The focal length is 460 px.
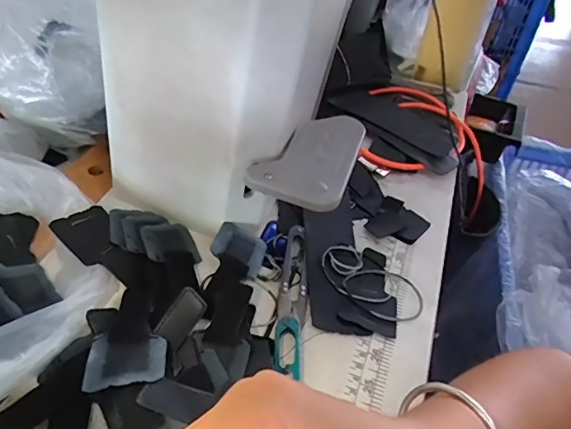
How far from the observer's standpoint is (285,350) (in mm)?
341

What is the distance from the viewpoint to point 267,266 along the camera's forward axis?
390 millimetres

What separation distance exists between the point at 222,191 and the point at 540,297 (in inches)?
17.81

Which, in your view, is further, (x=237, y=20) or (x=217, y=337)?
(x=217, y=337)

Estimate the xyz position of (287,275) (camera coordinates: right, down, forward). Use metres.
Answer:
(0.002, 0.050, 0.383)

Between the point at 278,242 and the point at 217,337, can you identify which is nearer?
the point at 217,337

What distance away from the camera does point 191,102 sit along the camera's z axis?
30.7 centimetres

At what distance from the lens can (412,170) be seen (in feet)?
1.58

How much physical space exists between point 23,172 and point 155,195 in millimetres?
96

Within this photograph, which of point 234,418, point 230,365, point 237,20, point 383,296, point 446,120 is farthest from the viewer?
point 446,120

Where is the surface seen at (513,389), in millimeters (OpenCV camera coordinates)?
(130, 100, 265)

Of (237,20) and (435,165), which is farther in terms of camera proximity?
(435,165)

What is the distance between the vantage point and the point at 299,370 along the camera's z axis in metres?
0.33

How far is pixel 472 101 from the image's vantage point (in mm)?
757

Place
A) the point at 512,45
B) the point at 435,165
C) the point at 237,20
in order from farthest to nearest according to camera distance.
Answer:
the point at 512,45 > the point at 435,165 > the point at 237,20

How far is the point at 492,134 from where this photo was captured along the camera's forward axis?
71.2cm

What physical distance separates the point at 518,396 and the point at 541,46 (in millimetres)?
2080

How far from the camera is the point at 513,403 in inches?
10.13

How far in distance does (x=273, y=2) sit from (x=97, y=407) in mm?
258

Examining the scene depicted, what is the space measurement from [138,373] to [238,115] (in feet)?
0.57

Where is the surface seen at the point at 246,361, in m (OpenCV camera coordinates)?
(-0.026, 0.098, 0.310)

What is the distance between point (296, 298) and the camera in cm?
37.1

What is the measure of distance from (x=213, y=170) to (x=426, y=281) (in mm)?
198
